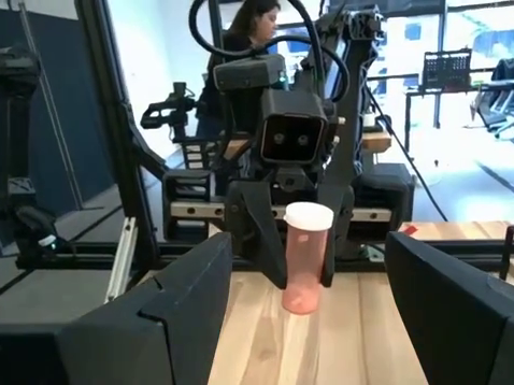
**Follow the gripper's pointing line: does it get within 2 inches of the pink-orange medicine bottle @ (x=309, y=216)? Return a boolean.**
True

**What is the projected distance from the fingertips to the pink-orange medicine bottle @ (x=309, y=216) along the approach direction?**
7.6 centimetres

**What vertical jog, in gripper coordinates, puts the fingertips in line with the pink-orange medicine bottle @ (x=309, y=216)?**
Down 2.4 centimetres

